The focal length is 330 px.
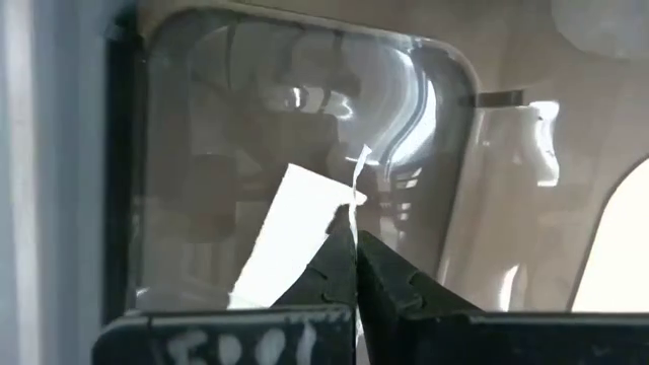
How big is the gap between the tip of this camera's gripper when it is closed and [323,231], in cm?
2.2

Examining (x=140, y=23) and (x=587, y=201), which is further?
(x=587, y=201)

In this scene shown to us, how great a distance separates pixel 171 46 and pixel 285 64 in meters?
0.04

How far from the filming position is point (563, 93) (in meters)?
0.13

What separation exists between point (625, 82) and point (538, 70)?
0.04 m

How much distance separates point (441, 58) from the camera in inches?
4.72

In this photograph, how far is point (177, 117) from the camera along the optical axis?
11.8 centimetres

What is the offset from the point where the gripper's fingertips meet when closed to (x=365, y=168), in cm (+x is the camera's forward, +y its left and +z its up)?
(1.7, -0.5, 2.6)

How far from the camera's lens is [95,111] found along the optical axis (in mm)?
104

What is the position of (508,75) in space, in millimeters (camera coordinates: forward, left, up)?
(123, -68, 42)

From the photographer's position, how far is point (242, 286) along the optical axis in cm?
13.2

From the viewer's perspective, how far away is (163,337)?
0.04 m

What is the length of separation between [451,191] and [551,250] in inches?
2.13

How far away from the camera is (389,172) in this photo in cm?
12.8

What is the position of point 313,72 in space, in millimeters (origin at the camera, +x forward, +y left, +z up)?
(118, 5, 41)

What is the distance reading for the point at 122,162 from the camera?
4.57 inches

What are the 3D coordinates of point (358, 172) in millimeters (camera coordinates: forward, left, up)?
(127, -12, 5)

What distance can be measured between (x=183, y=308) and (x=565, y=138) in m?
0.17

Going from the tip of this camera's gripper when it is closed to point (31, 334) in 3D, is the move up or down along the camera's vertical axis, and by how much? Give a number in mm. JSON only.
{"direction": "down", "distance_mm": 41}

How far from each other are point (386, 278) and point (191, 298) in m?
0.10

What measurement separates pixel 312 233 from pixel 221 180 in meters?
0.04

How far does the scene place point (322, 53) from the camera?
0.12 m

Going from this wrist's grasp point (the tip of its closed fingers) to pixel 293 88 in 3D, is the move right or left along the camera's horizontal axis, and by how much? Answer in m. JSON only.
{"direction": "left", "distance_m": 0.022}
